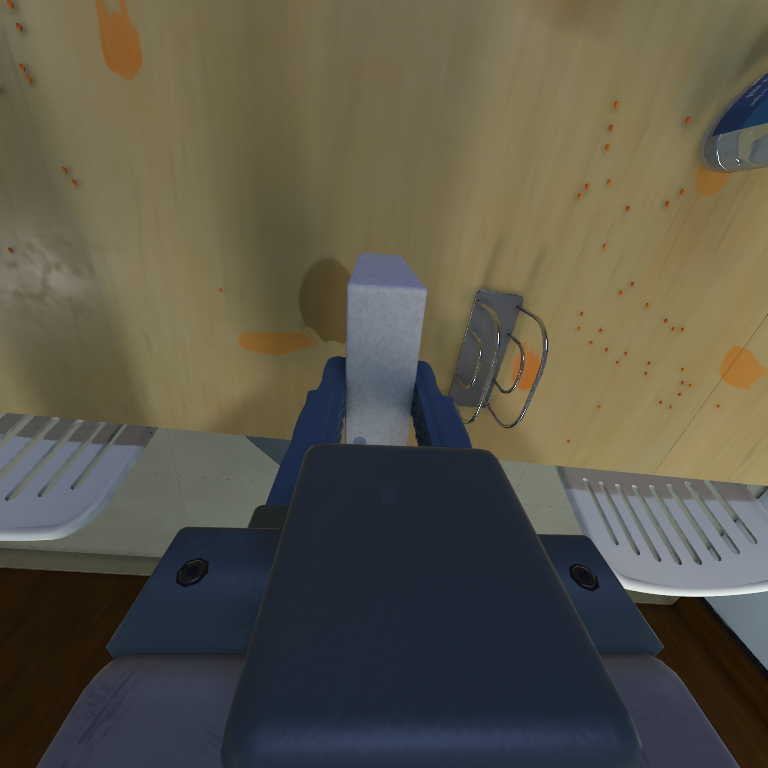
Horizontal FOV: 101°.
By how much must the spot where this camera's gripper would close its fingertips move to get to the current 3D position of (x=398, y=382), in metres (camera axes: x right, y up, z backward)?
(0.009, -0.005, 0.029)

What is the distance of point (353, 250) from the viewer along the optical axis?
12.95 inches

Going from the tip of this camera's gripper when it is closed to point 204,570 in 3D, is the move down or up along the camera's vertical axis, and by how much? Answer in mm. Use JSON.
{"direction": "down", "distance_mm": 37}

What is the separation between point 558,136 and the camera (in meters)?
0.289

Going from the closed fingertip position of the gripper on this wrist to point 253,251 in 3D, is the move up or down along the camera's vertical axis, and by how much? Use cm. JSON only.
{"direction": "up", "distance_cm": 13.2}

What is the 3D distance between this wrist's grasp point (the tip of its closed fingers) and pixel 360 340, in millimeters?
41

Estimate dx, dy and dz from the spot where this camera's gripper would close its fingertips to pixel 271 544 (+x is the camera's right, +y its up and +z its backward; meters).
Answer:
(-0.018, -0.035, 0.111)

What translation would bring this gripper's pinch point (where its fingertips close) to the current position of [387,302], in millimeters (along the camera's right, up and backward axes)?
(4, 26, 45)

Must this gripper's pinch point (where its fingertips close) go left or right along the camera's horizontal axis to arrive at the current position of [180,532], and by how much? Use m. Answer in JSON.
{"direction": "left", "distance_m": 0.035}

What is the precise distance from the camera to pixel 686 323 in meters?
0.376

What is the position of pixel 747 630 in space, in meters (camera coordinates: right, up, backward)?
(1.834, -1.244, -1.588)

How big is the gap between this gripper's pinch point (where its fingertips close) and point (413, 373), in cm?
3.5

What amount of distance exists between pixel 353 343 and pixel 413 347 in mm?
25

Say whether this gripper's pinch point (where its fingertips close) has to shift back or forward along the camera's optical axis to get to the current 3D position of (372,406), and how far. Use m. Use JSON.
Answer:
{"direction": "back", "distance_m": 0.024}

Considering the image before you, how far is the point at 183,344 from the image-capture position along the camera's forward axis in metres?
0.371

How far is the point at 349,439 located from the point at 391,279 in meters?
0.077

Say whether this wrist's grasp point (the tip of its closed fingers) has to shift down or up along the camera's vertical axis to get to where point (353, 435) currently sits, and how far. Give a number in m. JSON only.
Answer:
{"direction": "down", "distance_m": 0.031}

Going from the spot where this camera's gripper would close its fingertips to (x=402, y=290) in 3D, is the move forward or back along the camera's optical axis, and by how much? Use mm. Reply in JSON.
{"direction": "back", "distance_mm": 47}

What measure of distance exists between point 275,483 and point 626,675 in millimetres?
75

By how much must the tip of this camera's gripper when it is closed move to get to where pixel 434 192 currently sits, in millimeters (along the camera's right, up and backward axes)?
(52, 181, -138)
